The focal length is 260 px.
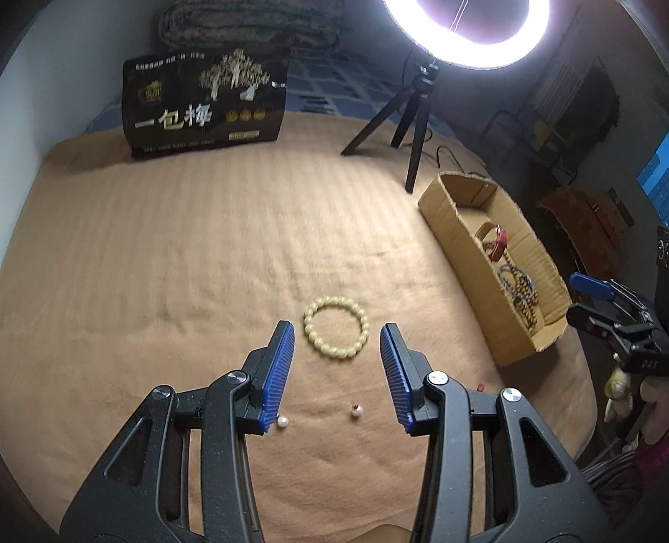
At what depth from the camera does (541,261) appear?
0.314m

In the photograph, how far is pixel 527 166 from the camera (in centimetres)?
190.9

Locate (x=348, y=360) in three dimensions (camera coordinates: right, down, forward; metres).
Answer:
(0.012, 0.085, 0.216)

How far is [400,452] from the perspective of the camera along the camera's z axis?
0.178 metres

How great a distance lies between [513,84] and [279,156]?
221.7 cm

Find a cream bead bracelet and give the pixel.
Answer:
(337, 333)

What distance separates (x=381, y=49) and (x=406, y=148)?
1.321 m

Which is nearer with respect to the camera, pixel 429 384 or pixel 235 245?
pixel 429 384

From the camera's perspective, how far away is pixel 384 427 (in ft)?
0.618

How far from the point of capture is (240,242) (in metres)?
0.254

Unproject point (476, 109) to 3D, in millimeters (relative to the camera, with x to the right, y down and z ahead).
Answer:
(1168, -1269, 1598)

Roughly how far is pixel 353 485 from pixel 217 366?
0.152 meters

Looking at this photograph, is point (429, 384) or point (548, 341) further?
point (548, 341)

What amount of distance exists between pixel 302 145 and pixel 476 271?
0.312 metres

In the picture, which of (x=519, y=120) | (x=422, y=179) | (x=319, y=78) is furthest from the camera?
(x=519, y=120)

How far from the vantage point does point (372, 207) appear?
0.336 meters

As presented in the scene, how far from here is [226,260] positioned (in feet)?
0.783

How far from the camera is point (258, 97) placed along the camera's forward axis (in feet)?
0.972
